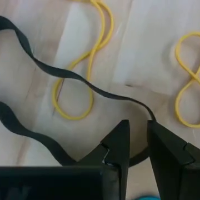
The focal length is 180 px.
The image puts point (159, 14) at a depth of 5.0 inches.
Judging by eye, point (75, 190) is 1.4 inches from the camera.
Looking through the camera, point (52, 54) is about 5.5 inches away.
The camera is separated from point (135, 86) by 4.9 inches.
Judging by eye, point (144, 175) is 4.6 inches from the camera.
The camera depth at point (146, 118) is 4.8 inches.
